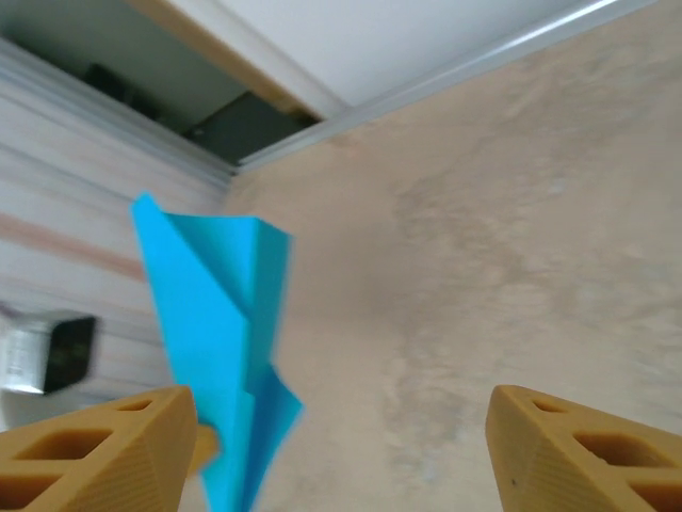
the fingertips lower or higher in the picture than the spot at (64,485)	higher
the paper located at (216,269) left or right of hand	left
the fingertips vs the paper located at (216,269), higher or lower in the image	lower
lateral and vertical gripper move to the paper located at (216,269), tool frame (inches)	left by 2.9; down by 1.8
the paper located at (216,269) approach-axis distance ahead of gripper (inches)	5.6
